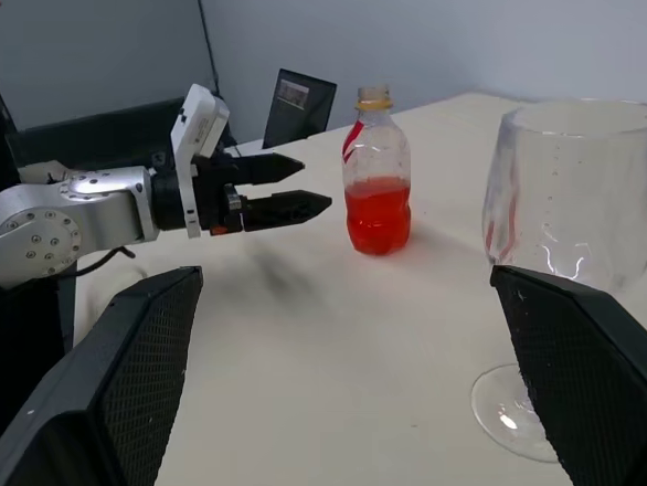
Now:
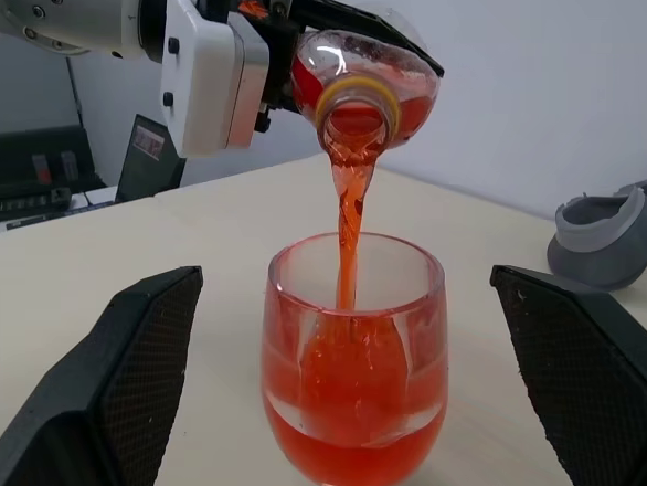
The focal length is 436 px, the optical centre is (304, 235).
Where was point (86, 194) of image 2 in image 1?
[237, 148]
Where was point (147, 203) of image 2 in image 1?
[299, 146]
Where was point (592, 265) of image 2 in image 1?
out of view
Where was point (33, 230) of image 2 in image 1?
hidden
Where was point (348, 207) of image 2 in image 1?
moved
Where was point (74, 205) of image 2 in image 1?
hidden
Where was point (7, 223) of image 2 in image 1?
hidden
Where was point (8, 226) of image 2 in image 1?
hidden
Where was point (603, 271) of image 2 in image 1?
out of view
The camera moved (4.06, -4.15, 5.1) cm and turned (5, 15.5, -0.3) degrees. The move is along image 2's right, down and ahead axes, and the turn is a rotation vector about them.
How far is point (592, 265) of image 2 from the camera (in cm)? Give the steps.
Same point in image 1: out of view, so can't triangulate
Depth ≈ 42.3 cm
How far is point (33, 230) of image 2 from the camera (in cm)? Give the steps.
Same point in image 1: hidden, so can't triangulate
Depth ≈ 62.7 cm
